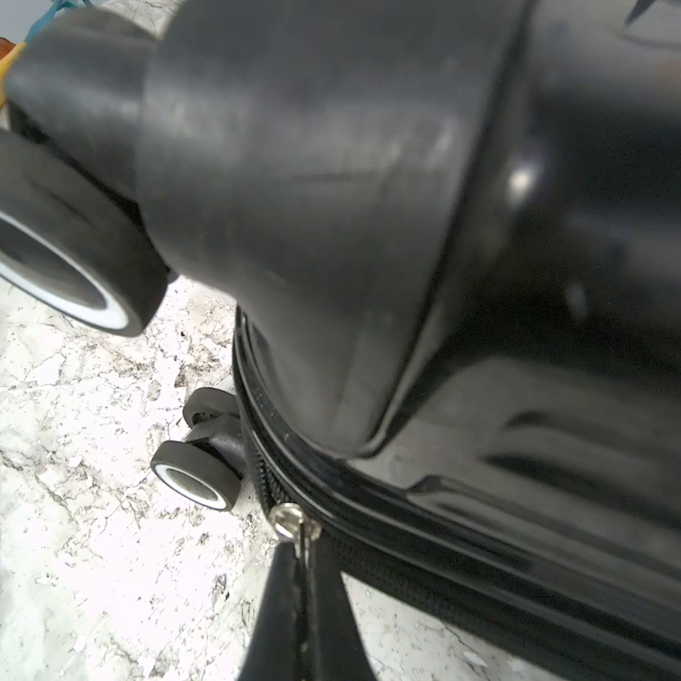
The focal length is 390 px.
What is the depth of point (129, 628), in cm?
22.6
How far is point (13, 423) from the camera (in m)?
0.281
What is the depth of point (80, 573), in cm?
23.9
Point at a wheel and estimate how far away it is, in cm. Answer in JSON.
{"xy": [199, 476], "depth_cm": 21.7}
